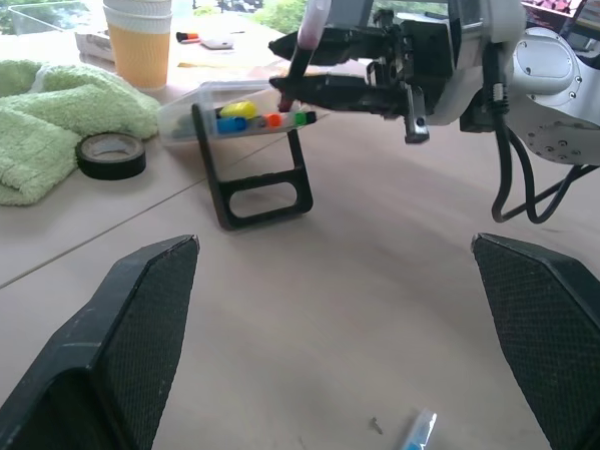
Which one's nearer, the surface at (21, 35) or the surface at (532, 294)?

The surface at (532, 294).

Camera distance of the surface at (187, 258)? No need to be exact.

Around 91mm.

Which lies at the greater depth: the surface at (505, 106) or the surface at (180, 314)?

The surface at (505, 106).

Is the camera more than 60mm away from the surface at (164, 380)? Write 1 for yes and 0 for no.

1

Quick one: depth of the surface at (137, 289)? No need to be exact.

Around 67mm.

